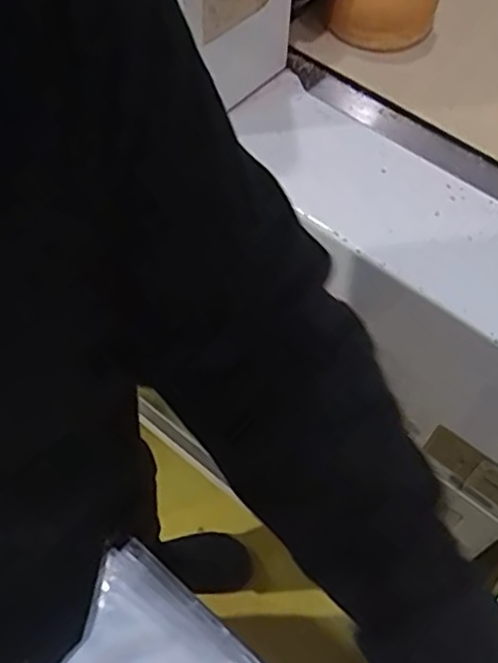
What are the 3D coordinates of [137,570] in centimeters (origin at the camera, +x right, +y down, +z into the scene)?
(-7.5, 16.2, 45.0)

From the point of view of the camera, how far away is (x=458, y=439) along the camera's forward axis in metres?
0.613

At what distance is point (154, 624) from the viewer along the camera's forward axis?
0.434 meters

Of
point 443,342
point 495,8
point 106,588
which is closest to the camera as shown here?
point 106,588

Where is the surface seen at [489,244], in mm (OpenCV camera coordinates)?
(198, -72, 549)

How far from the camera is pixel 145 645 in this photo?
42.9 cm

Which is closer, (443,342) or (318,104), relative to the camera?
(443,342)

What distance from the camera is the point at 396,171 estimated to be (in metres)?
0.582

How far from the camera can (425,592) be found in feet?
1.082

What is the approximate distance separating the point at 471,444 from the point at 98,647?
0.362 m

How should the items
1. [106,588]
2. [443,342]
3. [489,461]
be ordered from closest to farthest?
[106,588] < [443,342] < [489,461]

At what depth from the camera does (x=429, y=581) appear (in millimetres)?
329

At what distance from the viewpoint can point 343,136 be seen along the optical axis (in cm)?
61.1

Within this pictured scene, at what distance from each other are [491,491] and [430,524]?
32.2 cm

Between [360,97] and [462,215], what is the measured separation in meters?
0.154

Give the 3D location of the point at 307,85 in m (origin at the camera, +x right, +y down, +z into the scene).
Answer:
(0.056, -0.236, 0.646)

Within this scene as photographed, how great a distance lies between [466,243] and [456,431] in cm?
17.8

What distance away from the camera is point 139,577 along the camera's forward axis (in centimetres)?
44.8

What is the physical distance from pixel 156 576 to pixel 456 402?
0.298 metres

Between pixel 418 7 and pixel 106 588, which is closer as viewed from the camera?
pixel 106 588

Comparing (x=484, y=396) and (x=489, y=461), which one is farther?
(x=489, y=461)

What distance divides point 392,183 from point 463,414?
212 millimetres

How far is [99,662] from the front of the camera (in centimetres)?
42.6
